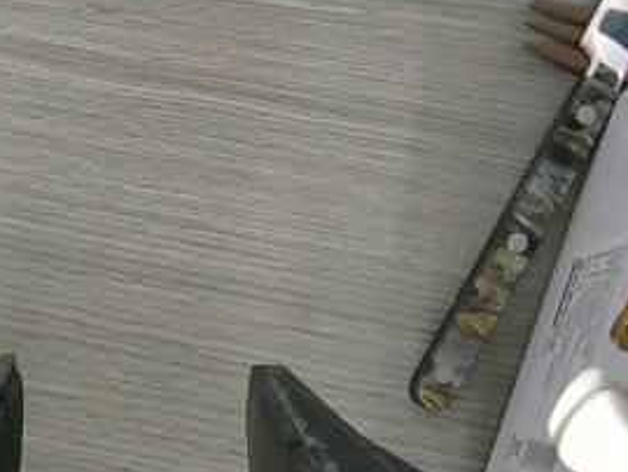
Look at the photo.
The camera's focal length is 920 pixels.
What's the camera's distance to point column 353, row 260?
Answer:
roughly 294 millimetres
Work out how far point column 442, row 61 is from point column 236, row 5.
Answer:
roughly 69 millimetres
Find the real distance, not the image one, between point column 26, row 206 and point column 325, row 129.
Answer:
roughly 99 millimetres
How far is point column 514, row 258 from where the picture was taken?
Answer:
roughly 292 millimetres
